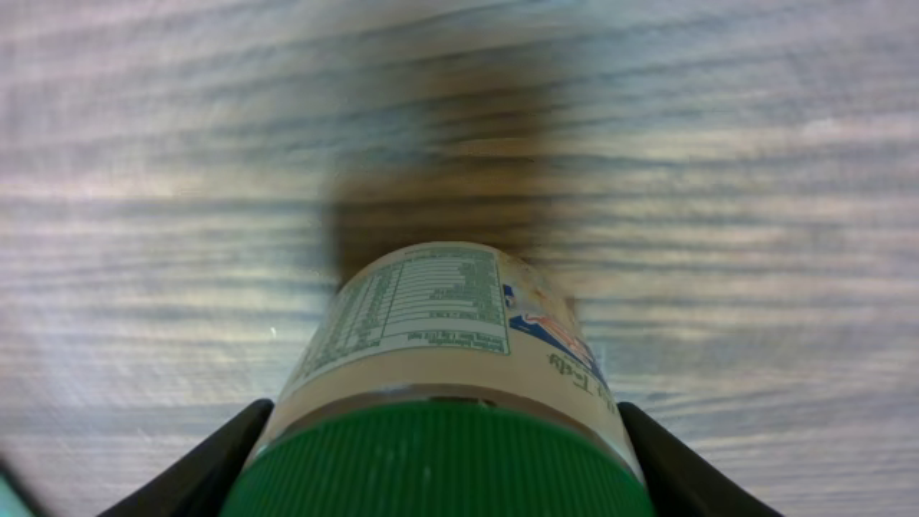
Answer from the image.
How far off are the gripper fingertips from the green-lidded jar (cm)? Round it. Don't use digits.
Four centimetres
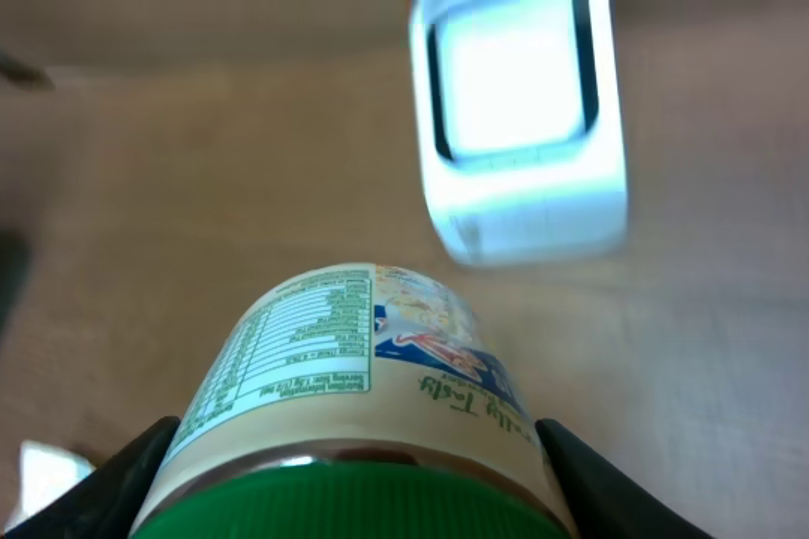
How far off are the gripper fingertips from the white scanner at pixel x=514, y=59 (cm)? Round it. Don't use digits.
Nineteen centimetres
